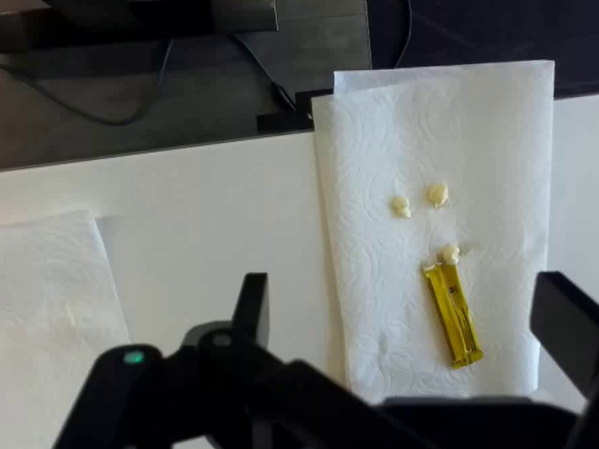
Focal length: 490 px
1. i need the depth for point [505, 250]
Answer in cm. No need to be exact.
39
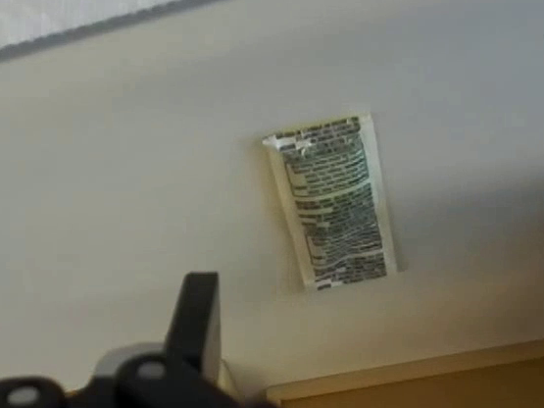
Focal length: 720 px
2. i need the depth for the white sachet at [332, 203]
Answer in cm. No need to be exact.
26
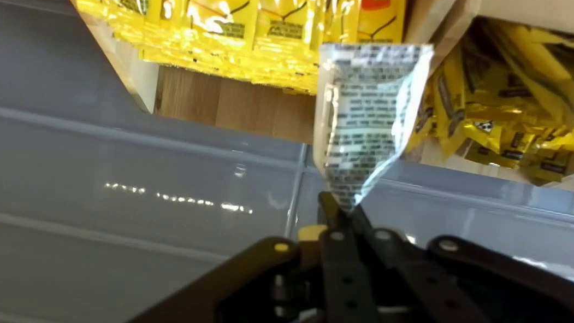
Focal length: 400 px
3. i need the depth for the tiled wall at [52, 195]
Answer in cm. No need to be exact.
38
